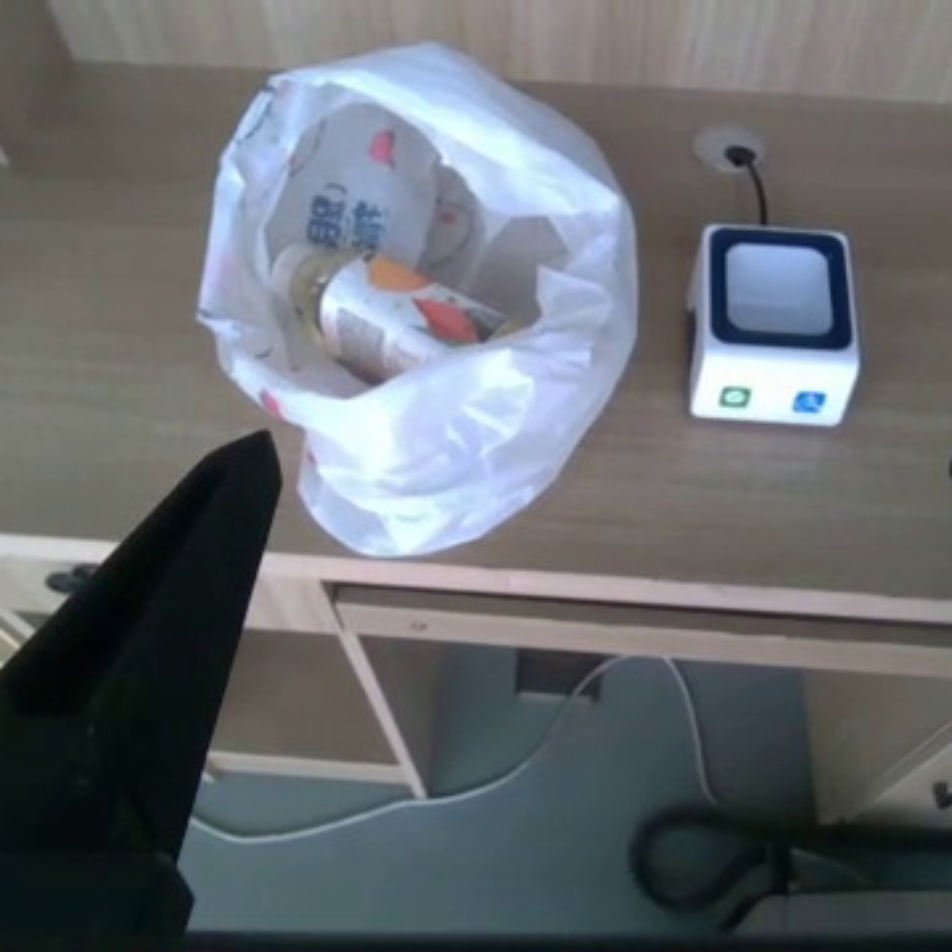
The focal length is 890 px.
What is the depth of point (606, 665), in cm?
121.6
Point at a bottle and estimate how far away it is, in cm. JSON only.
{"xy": [382, 316], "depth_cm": 52.2}
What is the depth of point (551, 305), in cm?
50.8
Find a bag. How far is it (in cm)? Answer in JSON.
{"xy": [400, 159], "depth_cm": 60.7}
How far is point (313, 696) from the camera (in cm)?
107.6
